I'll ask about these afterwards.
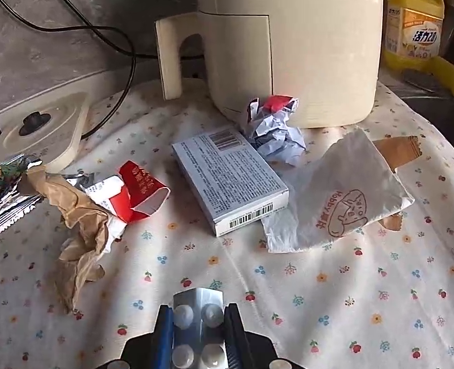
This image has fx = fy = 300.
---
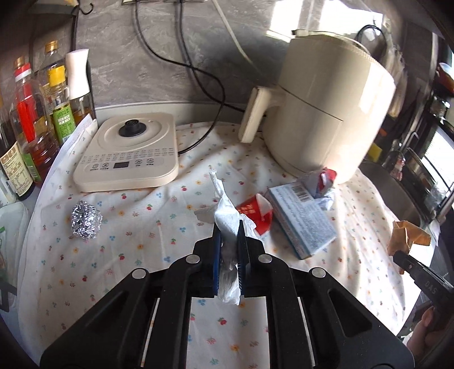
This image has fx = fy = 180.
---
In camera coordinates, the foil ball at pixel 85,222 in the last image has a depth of 5in.
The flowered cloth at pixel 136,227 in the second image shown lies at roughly 7in from the camera.
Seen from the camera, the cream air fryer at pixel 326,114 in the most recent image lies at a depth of 8in.
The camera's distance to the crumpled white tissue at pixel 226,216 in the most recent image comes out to 4in.
